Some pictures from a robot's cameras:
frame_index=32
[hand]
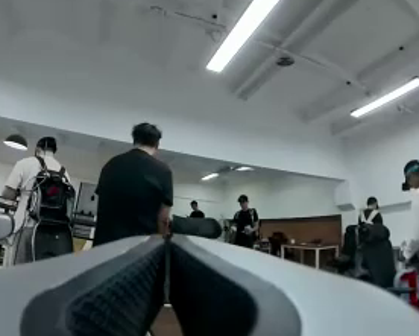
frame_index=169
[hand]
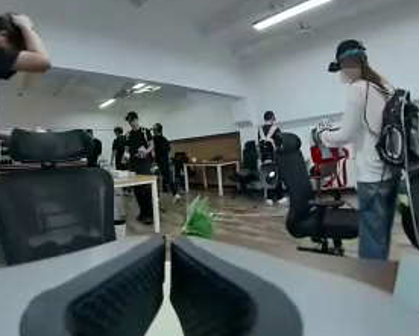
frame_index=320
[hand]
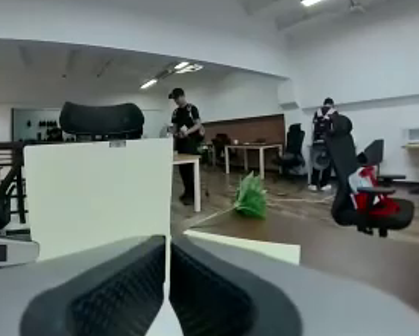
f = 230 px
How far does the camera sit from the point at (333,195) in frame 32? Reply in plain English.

That's 5.20 m.

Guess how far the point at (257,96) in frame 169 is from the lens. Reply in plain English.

That's 4.74 m.

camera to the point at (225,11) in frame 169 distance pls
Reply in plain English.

3.43 m, roughly.

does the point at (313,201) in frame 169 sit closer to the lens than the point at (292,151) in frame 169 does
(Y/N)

Y

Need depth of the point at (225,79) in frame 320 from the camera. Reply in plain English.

Around 5.55 m.

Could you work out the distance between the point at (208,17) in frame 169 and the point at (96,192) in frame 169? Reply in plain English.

~3.88 m

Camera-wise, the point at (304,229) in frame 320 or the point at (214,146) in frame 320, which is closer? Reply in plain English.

The point at (304,229) in frame 320 is in front.

